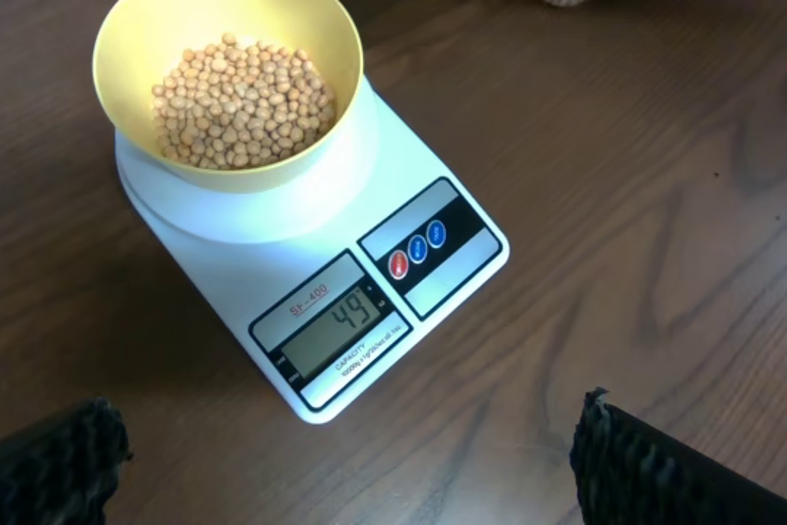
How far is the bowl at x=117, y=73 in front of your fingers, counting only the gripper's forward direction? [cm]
15.8cm
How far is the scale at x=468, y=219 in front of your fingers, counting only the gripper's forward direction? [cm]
18.4cm
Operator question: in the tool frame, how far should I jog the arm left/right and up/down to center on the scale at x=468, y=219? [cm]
Right: 6.6cm, down: 2.5cm
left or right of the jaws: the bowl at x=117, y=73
Left
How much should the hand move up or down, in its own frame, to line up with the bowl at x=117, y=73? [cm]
Up: 5.6cm
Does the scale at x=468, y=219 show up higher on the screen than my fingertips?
Yes
